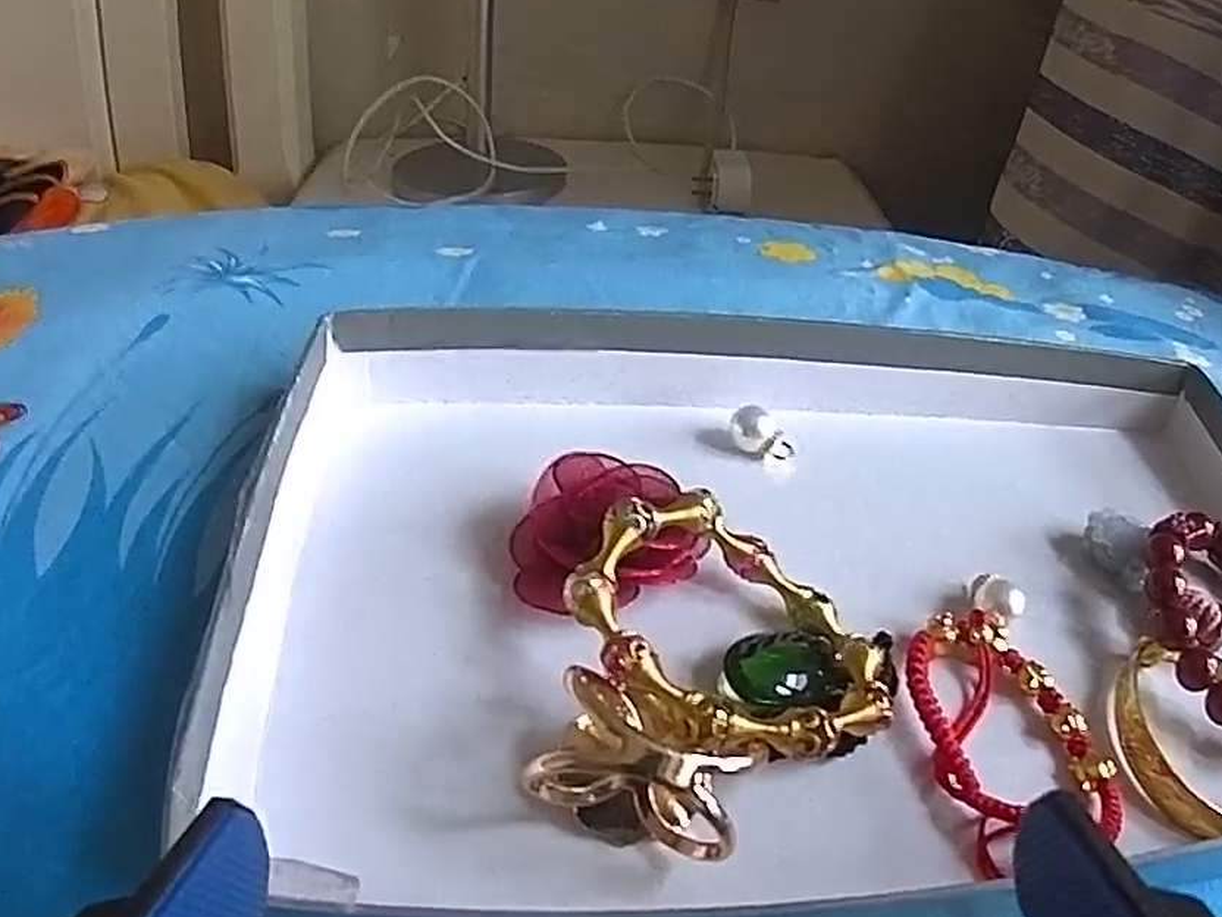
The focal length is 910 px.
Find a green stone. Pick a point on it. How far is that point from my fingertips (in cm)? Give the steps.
Where the fingertips would meet: at (640, 789), depth ≈ 13.1 cm
Green stone: at (787, 670), depth ≈ 19.4 cm
Forward = object depth − fingertip depth = 19.4 − 13.1 = 6.3 cm
Right of the fingertips ≈ 3.2 cm
Down from the fingertips ≈ -0.9 cm
Straight-line distance = √(forward² + right² + down²) = √(6.3² + 3.2² + (-0.9)²) = 7.1 cm
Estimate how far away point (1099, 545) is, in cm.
23.4
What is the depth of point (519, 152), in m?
0.74
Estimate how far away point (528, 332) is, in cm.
25.2
